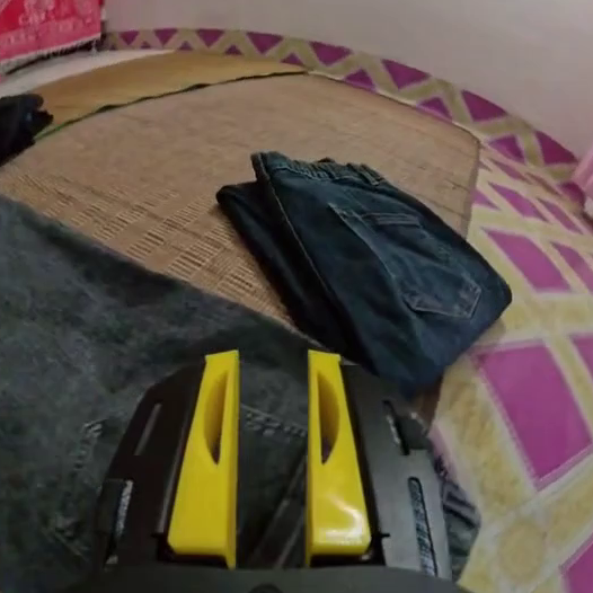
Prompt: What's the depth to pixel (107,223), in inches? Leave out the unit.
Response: 13.3

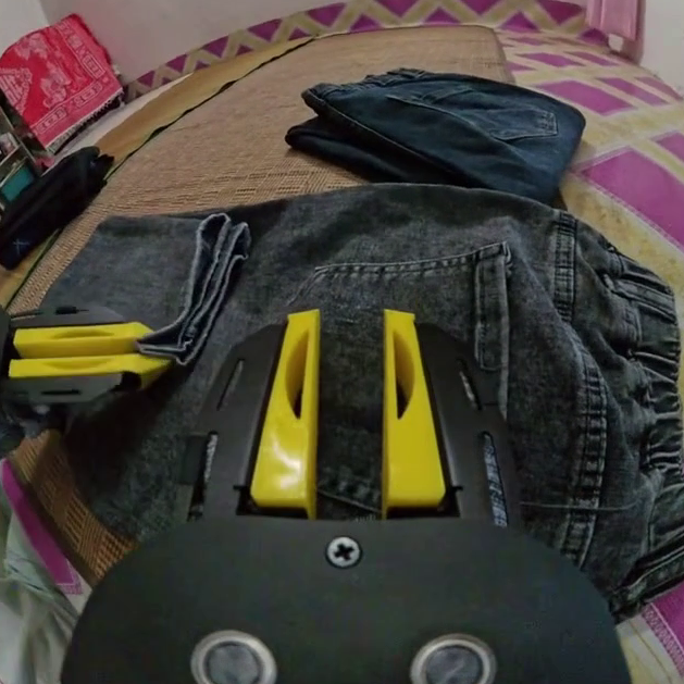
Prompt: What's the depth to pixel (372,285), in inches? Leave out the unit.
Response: 7.1

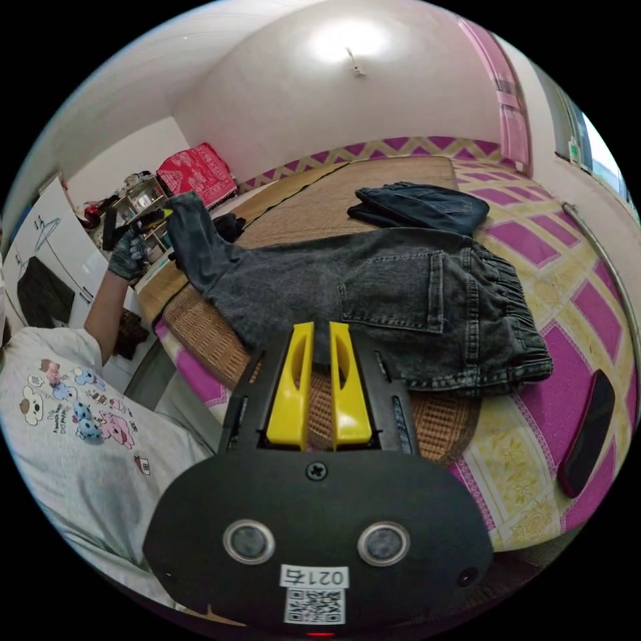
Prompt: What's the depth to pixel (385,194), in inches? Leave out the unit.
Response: 14.9

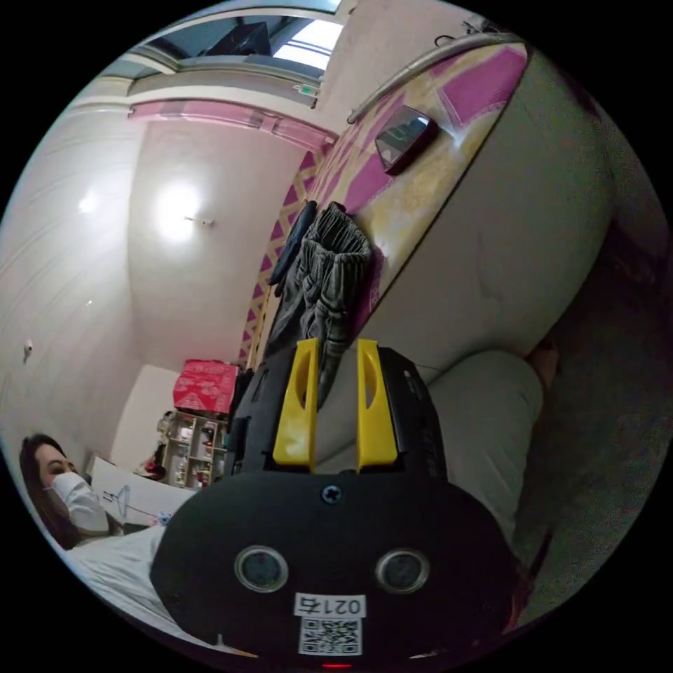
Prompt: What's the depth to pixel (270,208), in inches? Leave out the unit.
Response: 57.6

